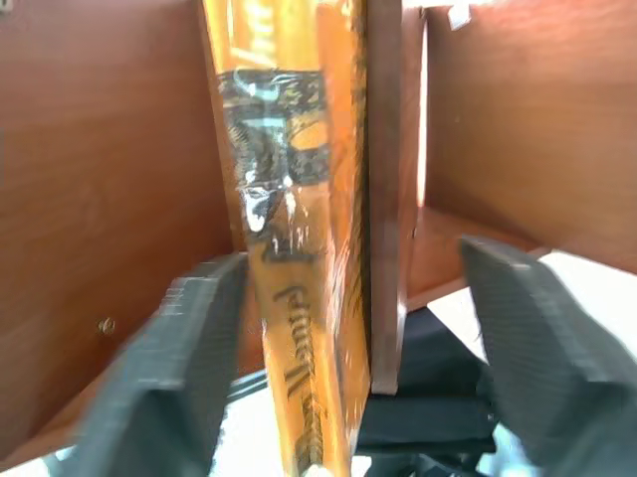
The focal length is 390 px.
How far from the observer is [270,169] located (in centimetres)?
8.7

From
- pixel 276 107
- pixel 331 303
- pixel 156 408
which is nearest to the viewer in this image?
pixel 156 408

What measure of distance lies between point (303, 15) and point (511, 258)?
0.066 m

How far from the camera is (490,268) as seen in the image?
0.090 meters

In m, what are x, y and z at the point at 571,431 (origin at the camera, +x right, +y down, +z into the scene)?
(0.043, 0.032, 0.065)

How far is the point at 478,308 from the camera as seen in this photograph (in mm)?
97

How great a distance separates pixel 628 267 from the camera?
255 millimetres

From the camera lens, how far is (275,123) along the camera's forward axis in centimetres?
8.4

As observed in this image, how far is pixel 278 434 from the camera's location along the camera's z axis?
4.80 inches

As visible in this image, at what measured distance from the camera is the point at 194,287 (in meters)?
0.079

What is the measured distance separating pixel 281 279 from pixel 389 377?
0.324ft

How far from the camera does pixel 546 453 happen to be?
2.77 inches

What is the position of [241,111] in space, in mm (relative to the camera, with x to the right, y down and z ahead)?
(-16, -27, 84)

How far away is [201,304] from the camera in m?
0.074

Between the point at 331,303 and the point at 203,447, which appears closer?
the point at 203,447

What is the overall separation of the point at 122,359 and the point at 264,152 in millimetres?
49

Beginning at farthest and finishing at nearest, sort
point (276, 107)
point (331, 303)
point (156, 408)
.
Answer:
point (331, 303) > point (276, 107) > point (156, 408)

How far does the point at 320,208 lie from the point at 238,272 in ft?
0.084

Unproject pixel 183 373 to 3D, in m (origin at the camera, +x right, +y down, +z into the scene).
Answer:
(-0.021, 0.021, 0.062)

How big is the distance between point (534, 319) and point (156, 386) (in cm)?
6.5

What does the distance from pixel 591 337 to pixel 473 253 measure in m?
0.039

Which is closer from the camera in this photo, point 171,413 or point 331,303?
point 171,413

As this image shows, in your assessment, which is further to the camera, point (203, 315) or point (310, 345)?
point (310, 345)
